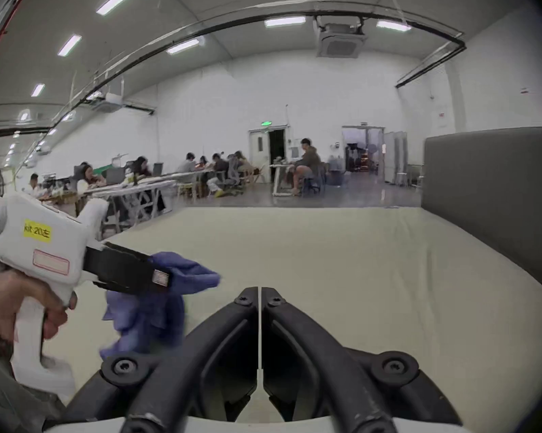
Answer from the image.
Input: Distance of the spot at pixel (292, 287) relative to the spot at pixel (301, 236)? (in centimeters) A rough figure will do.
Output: 38 cm
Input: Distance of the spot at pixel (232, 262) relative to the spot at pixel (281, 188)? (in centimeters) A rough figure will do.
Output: 463 cm
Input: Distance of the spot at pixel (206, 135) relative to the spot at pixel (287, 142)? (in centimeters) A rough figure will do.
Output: 331 cm
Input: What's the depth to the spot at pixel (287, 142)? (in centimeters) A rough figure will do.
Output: 674 cm
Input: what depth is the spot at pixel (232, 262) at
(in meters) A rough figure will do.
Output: 0.66 m
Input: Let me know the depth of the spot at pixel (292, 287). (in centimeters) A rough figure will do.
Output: 51 cm
